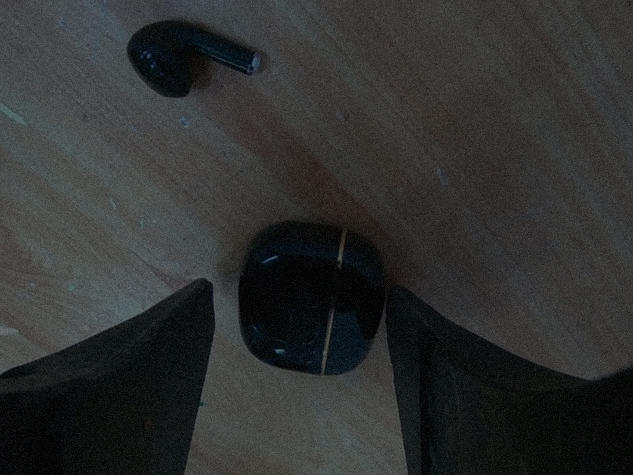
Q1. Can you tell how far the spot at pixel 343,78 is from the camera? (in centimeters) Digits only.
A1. 11.6

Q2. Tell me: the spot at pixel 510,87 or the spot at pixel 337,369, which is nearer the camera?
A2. spot at pixel 510,87

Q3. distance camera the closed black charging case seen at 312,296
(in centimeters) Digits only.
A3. 12.9

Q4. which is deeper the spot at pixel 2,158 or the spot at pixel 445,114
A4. spot at pixel 2,158

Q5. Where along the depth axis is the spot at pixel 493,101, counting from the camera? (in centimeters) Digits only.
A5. 11.5

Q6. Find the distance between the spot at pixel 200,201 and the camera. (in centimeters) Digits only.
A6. 14.1

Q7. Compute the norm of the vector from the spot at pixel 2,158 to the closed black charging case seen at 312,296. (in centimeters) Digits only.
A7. 10.9

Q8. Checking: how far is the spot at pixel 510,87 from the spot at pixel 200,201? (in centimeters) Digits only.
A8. 9.5

